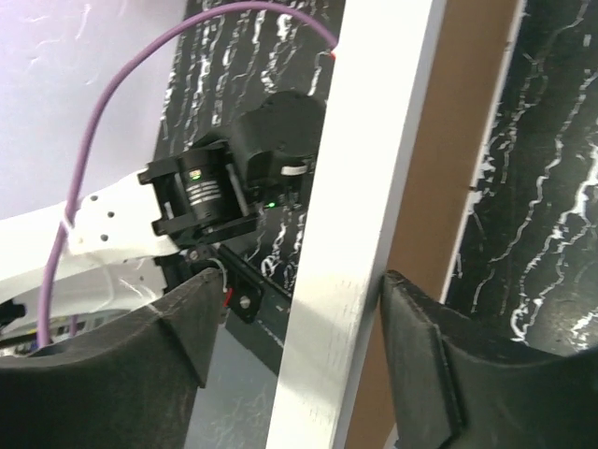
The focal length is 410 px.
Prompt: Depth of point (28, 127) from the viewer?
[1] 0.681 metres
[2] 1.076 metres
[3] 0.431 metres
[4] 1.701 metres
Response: [1] 0.681 metres

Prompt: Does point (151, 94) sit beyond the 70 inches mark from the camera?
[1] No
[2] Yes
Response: [1] No

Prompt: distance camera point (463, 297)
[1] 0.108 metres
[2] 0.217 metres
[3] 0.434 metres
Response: [3] 0.434 metres

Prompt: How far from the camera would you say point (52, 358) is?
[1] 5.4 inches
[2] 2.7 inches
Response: [2] 2.7 inches

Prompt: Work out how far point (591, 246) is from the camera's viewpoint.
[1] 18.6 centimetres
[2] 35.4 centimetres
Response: [2] 35.4 centimetres

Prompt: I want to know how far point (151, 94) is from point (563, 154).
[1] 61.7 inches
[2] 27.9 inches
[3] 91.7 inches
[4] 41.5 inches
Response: [2] 27.9 inches

